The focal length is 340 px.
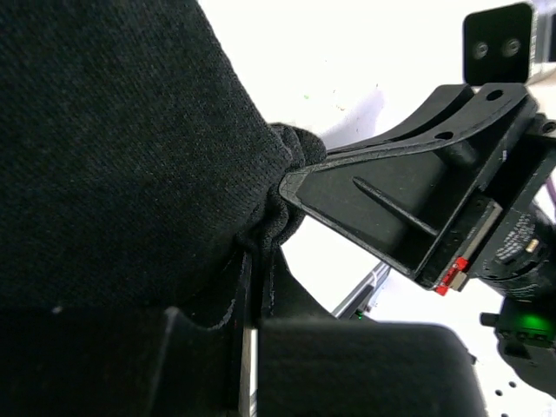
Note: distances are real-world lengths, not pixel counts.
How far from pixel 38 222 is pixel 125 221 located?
0.021m

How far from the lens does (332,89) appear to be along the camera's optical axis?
173 millimetres

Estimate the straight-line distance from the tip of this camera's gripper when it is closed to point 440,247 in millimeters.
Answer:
81

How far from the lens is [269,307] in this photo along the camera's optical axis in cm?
8.0

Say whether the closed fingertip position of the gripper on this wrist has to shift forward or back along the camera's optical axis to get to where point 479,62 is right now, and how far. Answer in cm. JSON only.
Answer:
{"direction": "forward", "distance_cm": 4.8}

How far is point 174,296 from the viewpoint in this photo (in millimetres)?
123

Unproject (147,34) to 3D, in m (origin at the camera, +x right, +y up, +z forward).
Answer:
(-0.028, 0.039, 0.074)

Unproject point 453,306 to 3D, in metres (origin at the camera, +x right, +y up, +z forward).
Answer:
(0.341, -0.184, 0.648)

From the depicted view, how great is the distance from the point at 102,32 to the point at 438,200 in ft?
0.483

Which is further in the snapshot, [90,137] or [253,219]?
[253,219]

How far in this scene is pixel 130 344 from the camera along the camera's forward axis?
32mm

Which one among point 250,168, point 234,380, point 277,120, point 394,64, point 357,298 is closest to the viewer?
point 234,380

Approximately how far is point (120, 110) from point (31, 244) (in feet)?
0.115

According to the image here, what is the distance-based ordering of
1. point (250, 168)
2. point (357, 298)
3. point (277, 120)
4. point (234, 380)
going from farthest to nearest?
point (357, 298) → point (277, 120) → point (250, 168) → point (234, 380)

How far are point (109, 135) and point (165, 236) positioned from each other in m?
0.038

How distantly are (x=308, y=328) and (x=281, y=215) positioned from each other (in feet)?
0.355

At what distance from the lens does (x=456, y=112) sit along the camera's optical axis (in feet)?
0.527

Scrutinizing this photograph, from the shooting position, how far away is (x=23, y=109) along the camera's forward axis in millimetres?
60

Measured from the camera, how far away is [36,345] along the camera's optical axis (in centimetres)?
3.2

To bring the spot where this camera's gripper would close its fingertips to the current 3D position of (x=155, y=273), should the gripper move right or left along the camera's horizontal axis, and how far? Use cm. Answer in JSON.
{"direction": "left", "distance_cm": 3.3}

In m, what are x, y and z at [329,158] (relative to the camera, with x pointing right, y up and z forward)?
(0.022, 0.022, 0.143)

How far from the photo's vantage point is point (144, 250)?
0.100 metres

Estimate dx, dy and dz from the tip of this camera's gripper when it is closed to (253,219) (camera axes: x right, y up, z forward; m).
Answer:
(-0.003, 0.014, -0.013)

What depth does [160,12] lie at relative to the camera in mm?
75

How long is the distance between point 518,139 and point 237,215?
0.135m

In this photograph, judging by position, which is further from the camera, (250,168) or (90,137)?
(250,168)

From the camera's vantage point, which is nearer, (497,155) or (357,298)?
(497,155)
